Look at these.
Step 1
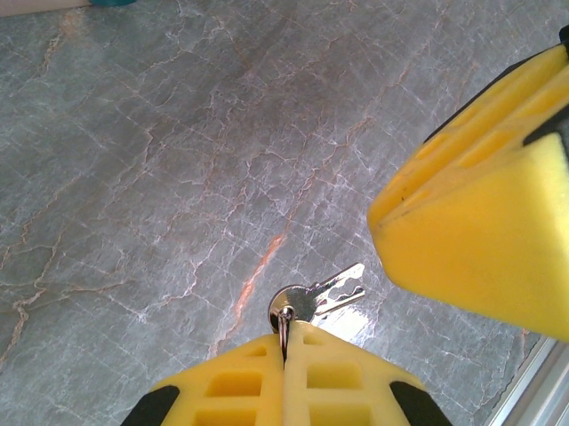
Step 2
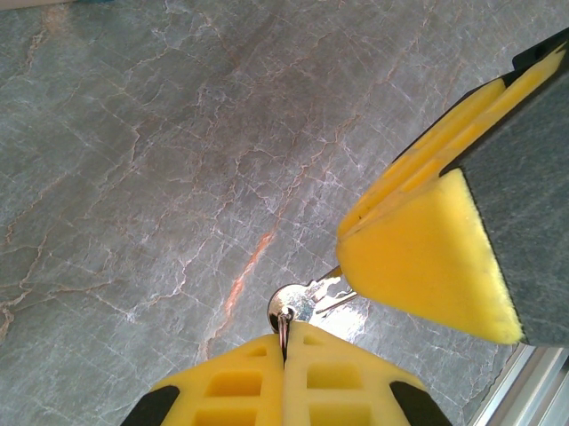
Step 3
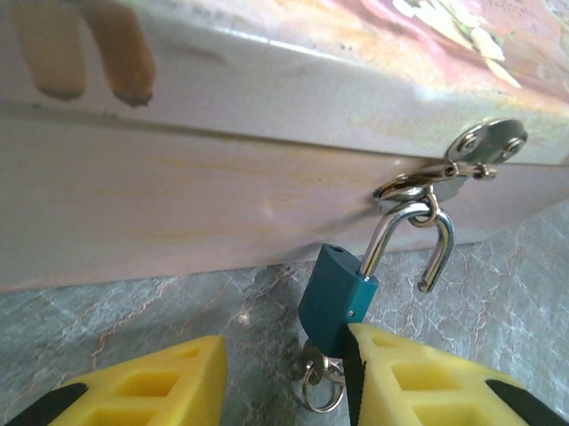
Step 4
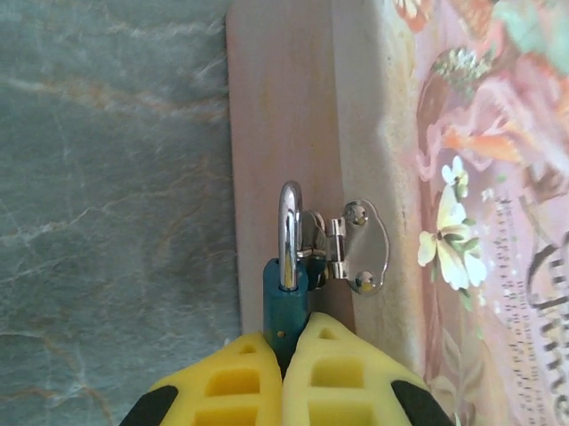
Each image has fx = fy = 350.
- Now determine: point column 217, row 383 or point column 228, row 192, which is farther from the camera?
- point column 228, row 192
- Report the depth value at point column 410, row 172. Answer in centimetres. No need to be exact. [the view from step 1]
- approximately 9 cm
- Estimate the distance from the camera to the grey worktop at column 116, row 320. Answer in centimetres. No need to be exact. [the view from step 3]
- approximately 10 cm
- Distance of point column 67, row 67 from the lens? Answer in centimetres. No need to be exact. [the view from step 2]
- approximately 19 cm
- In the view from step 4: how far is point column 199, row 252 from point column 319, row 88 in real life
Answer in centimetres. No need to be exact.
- approximately 8 cm
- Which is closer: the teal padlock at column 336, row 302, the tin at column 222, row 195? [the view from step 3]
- the tin
